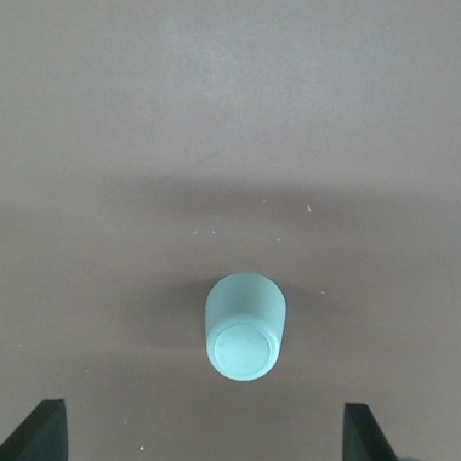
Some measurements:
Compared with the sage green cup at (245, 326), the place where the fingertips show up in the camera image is lower.
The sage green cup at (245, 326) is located 19.5 cm from the end effector's fingertips.
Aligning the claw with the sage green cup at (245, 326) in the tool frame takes 1.6 cm to the right and 2.6 cm down.
